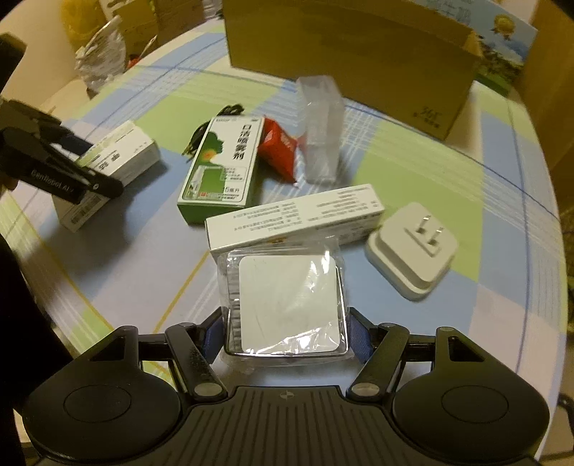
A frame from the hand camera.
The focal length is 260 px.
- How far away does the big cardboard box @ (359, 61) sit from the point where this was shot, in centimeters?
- Its depth is about 25.1 cm.
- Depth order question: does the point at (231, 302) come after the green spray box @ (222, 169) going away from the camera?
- No
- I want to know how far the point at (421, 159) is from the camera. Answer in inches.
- Approximately 10.3 in.
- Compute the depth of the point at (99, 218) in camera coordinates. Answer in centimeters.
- Somewhere near 22.3 cm.
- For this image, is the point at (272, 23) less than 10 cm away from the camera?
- No
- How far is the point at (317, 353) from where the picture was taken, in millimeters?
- About 119 mm.
